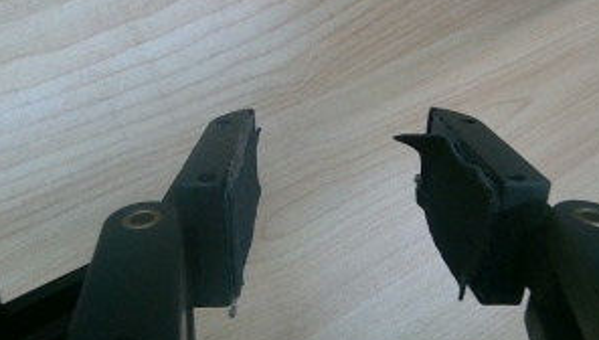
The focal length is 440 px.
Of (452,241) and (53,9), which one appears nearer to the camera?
(452,241)

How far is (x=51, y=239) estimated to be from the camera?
177mm

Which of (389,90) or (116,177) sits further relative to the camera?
(389,90)

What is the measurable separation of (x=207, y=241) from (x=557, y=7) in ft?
0.813

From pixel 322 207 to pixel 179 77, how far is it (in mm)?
86

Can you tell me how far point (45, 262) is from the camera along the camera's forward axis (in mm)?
175

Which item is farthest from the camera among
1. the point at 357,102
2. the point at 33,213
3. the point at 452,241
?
the point at 357,102

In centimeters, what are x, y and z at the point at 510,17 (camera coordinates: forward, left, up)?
(23.2, -11.5, 8.3)

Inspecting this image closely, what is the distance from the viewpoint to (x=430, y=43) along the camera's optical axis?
0.723ft

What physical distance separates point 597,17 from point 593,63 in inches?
1.18

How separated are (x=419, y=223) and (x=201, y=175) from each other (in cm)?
14.3

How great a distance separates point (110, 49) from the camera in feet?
0.632

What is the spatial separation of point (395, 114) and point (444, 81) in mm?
33

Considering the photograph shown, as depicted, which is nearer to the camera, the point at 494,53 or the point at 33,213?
the point at 33,213

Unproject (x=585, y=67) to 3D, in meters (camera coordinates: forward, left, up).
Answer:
(0.235, -0.158, 0.056)

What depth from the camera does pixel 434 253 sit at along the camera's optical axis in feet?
0.665

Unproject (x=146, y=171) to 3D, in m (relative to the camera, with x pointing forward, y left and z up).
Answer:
(0.187, 0.064, 0.000)

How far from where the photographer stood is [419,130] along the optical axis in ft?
0.696

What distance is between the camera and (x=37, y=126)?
0.183 m

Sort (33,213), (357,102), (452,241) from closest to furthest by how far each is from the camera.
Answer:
(452,241) < (33,213) < (357,102)

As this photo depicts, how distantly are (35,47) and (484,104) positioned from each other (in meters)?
0.210

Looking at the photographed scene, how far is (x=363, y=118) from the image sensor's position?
20.8cm

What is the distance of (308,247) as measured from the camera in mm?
193
